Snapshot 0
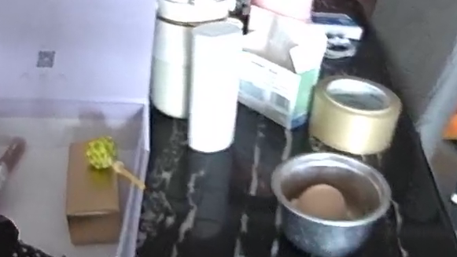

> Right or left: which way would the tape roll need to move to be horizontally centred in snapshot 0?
left
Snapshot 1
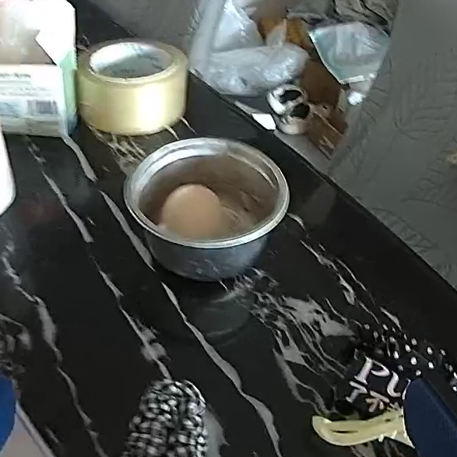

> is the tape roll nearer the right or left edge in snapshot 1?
left
